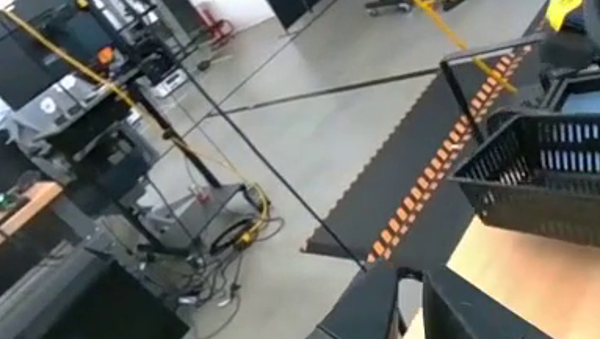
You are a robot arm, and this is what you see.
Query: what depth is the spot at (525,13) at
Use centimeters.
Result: ~283.5 cm
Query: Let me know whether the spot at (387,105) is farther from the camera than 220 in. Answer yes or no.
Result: No
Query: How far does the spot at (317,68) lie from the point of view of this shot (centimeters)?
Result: ~427.6 cm
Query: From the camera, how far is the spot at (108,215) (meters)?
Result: ~2.946 m
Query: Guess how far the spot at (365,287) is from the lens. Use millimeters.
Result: ~86 mm
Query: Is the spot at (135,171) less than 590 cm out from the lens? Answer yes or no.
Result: Yes
